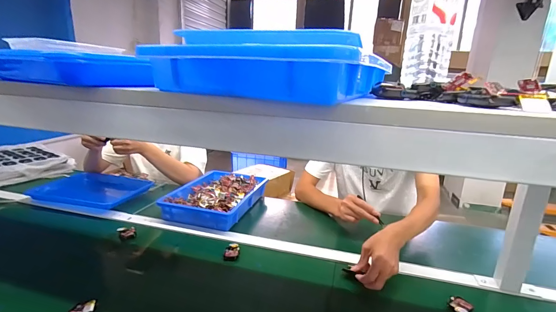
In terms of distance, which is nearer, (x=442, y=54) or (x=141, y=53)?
(x=141, y=53)

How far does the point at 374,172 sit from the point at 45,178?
1.224 metres

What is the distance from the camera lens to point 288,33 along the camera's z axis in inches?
9.67

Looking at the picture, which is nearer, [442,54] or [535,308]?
[442,54]

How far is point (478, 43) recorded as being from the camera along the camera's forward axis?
226.4cm

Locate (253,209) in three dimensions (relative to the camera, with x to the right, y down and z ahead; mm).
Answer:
(-84, 182, 1001)

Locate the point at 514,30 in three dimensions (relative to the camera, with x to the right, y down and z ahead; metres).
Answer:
(1.512, -0.804, 1.900)

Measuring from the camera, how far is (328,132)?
0.277 meters

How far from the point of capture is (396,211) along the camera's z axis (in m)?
1.026

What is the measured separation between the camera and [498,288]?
64.6 cm

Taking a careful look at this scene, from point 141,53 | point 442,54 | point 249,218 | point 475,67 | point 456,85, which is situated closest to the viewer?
point 141,53

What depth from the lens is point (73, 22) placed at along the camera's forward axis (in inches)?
75.23

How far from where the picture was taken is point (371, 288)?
2.056 ft

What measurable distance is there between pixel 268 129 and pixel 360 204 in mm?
605

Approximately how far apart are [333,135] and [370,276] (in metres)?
0.463

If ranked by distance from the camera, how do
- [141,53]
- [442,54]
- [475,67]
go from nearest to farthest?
[141,53], [442,54], [475,67]

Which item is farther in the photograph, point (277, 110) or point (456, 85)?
point (456, 85)

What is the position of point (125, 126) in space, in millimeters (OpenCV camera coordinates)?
(-179, -34, 348)

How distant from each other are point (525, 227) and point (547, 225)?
192.8 centimetres

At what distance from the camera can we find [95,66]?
0.303 meters

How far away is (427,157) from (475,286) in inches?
23.03

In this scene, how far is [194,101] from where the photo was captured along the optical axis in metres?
0.296

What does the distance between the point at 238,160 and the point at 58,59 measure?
8.451 feet
